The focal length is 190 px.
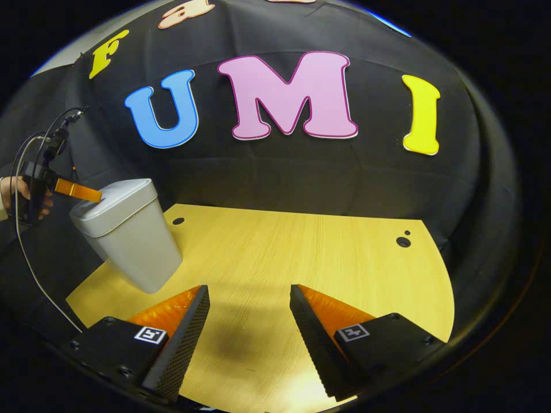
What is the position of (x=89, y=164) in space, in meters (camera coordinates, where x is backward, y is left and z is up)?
(-0.508, 0.859, 0.248)

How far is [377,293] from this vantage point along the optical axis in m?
0.346

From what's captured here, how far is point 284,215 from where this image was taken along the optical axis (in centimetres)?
67.2

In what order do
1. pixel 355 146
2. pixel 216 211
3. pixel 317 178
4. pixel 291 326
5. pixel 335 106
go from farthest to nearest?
pixel 216 211
pixel 317 178
pixel 355 146
pixel 335 106
pixel 291 326

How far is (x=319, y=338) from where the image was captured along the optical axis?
0.237 feet

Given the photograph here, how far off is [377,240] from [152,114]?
900 mm

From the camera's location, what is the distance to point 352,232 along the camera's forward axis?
1.847ft

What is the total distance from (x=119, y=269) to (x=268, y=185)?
0.538 metres

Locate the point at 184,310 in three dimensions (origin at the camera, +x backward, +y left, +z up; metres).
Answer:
(-0.092, 0.057, -0.079)

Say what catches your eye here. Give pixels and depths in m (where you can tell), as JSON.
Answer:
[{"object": "white garbage bin", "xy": [133, 244], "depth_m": 0.307}, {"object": "cable", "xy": [24, 255]}, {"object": "wooden table", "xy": [309, 258], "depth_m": 0.477}]

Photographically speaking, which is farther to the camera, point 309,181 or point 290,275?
point 309,181

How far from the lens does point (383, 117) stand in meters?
0.392

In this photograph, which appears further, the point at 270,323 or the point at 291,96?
the point at 291,96

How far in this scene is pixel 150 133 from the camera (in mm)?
521

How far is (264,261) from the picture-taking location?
1.560 feet

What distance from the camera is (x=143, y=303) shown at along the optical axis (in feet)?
1.063

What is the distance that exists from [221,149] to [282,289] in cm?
50.0

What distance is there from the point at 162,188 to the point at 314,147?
26.48 inches
